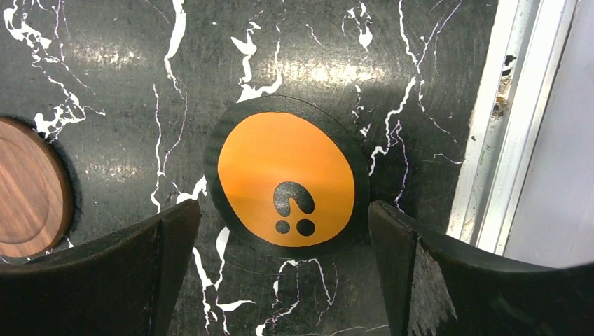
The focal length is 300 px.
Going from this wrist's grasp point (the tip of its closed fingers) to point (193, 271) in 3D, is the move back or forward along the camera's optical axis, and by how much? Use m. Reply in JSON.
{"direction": "forward", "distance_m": 0.031}

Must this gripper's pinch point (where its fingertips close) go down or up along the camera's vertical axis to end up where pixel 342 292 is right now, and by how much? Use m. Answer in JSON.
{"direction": "down", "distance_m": 0.049}

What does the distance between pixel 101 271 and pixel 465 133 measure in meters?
0.148

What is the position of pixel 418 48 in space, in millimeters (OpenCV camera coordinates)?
(54, -55, 135)

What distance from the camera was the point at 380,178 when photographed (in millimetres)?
150

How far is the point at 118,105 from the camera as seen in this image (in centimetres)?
16.6

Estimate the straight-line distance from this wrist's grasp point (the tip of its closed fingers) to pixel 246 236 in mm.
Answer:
33

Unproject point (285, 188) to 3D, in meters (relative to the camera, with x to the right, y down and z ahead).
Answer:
(-0.006, 0.009, 0.155)

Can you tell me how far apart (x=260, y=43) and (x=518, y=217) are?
0.159 meters

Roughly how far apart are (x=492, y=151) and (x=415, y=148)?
0.039m

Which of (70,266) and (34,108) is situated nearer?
(70,266)

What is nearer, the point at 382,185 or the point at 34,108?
the point at 382,185

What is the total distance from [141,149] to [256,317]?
0.118m

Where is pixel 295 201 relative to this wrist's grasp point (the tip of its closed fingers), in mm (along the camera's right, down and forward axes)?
(7, -2, 6)

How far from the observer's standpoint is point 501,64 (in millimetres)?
134

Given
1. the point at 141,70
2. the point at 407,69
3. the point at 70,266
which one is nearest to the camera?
the point at 70,266

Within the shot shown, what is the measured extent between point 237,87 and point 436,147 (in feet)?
0.333

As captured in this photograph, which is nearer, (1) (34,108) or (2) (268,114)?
(2) (268,114)

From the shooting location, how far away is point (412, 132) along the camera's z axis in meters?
0.143

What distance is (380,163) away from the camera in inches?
5.84

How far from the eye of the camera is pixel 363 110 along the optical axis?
0.145 meters

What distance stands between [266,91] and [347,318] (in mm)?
131

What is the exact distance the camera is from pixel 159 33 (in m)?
0.154

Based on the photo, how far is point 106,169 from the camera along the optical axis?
17.6 cm

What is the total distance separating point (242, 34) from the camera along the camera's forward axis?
0.147 meters

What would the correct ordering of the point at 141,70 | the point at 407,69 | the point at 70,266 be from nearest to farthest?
the point at 70,266 < the point at 407,69 < the point at 141,70

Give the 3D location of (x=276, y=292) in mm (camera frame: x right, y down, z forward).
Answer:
(-12, 69, 174)
